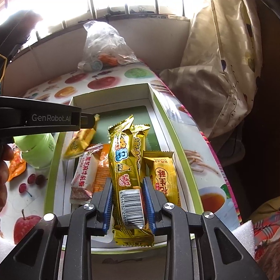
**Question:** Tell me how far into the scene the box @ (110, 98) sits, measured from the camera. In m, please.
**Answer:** 0.239 m.

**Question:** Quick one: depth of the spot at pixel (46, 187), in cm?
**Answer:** 10.9 cm.

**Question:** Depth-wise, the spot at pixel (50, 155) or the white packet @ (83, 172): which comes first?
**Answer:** The white packet @ (83, 172).

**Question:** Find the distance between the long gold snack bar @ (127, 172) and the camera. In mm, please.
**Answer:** 113 mm.

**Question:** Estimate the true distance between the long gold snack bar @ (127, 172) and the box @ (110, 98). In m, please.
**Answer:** 0.172 m.

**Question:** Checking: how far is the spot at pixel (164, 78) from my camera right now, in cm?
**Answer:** 56.4 cm.

